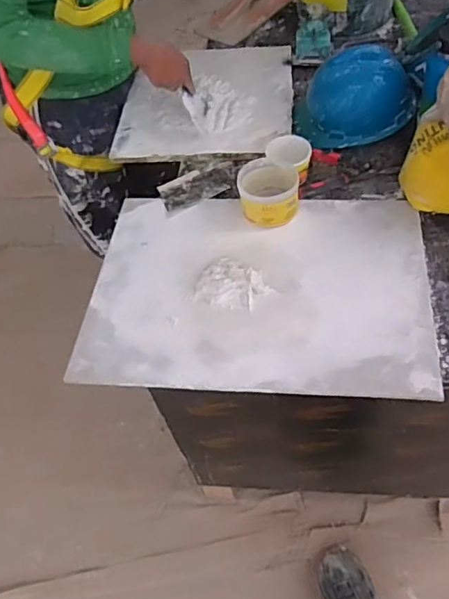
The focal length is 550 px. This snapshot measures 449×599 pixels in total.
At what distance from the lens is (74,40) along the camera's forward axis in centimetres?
103.8

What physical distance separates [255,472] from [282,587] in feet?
1.083

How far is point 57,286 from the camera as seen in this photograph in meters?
1.951

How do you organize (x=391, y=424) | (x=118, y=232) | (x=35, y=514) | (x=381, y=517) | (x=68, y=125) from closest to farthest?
1. (x=391, y=424)
2. (x=118, y=232)
3. (x=68, y=125)
4. (x=381, y=517)
5. (x=35, y=514)

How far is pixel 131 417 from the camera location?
1734 mm

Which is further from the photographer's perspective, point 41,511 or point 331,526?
point 41,511

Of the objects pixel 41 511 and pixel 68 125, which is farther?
pixel 41 511

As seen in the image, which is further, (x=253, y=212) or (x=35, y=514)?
(x=35, y=514)

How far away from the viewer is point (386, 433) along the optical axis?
101.1 cm

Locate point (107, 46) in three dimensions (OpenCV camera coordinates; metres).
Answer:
(-0.231, -0.499, 1.060)

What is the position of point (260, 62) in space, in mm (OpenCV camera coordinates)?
(91, -606, 1350)

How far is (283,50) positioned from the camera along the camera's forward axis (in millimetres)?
1378

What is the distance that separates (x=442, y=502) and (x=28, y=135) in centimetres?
137.1

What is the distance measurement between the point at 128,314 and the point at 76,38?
54.4cm

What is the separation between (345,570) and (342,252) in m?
0.811

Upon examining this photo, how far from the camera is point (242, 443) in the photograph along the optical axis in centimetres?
119.1

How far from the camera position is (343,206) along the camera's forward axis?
3.537 feet

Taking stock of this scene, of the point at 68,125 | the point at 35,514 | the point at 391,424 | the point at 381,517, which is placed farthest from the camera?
the point at 35,514

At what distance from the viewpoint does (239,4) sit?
1578mm

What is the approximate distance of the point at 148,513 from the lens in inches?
62.81

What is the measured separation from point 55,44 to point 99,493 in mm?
1201

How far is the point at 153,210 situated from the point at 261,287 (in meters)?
0.307

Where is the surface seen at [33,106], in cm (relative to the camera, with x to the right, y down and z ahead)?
(-42.7, -43.5, 123.2)
